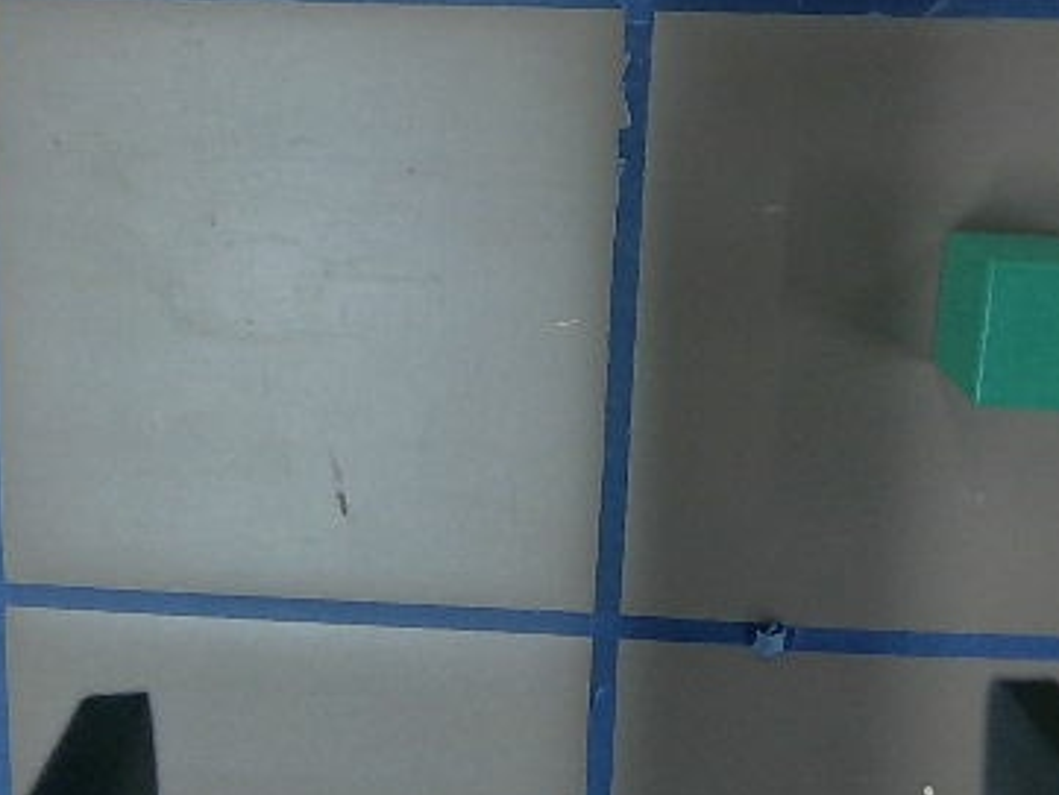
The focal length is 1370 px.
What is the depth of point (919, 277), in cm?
48.8
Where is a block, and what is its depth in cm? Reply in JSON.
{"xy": [1036, 327], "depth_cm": 43.4}
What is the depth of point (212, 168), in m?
0.496
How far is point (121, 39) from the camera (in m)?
0.486
